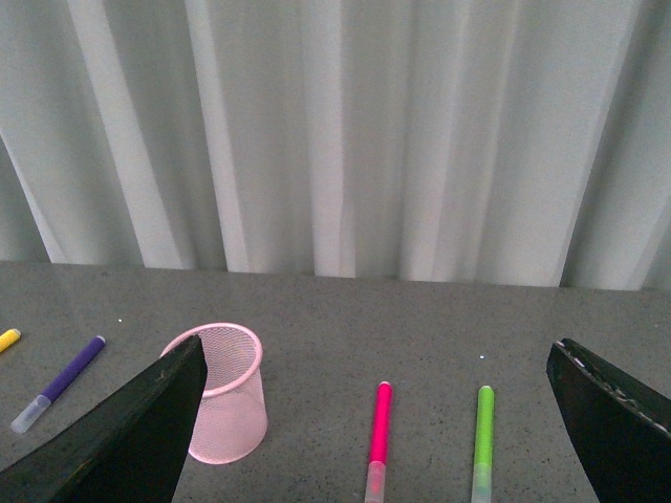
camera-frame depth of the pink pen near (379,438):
39cm
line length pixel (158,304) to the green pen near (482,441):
46cm
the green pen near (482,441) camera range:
39cm
